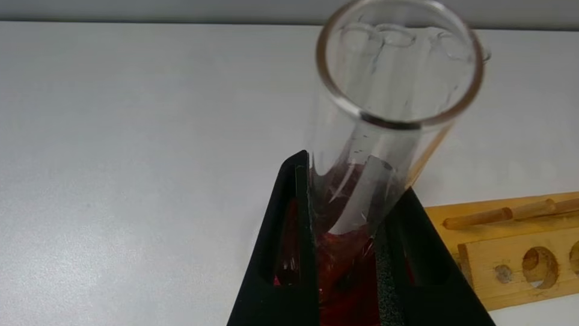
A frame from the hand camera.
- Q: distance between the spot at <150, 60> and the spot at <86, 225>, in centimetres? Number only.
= 12.4
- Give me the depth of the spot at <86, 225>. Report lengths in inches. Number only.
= 9.8
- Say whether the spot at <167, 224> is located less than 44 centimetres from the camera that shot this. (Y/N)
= Y
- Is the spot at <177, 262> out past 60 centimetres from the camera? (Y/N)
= N
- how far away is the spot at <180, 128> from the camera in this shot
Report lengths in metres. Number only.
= 0.279
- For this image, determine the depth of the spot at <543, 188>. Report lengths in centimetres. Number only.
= 31.2
